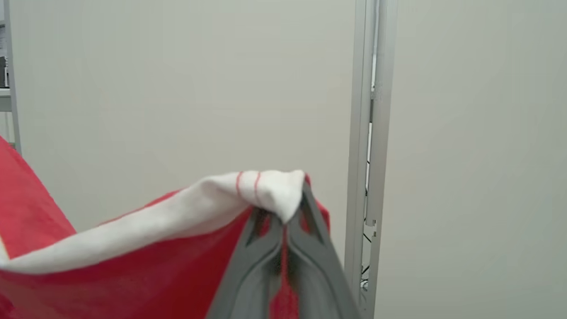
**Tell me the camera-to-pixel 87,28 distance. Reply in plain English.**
Roughly 89 centimeters.

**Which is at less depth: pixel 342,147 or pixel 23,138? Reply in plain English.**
Looks like pixel 342,147.

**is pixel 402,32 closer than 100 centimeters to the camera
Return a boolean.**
True

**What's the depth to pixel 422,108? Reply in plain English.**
About 64 centimeters.

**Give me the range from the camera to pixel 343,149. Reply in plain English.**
The camera is 69 centimeters from pixel 343,149.

